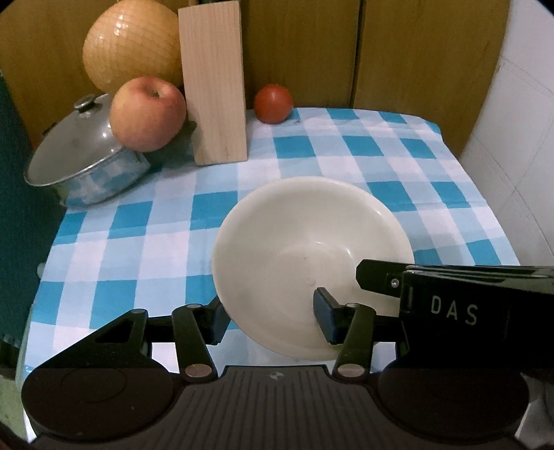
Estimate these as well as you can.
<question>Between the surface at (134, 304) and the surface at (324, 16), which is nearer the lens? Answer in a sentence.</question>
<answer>The nearer to the camera, of the surface at (324, 16) and the surface at (134, 304), is the surface at (134, 304).</answer>
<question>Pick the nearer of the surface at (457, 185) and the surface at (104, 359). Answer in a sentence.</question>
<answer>From the camera's viewpoint, the closer of the surface at (457, 185) and the surface at (104, 359) is the surface at (104, 359).</answer>
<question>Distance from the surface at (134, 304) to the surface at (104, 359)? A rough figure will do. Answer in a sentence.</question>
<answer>As the crow flies, the surface at (104, 359) to the surface at (134, 304) is 191mm.</answer>
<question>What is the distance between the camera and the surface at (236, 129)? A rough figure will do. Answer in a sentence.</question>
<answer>Looking through the camera, the surface at (236, 129) is about 308mm away.</answer>
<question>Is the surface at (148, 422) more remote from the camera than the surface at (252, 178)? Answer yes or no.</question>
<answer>no</answer>
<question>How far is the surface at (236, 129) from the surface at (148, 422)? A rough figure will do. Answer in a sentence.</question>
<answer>The distance separating the surface at (236, 129) and the surface at (148, 422) is roughly 321mm.</answer>
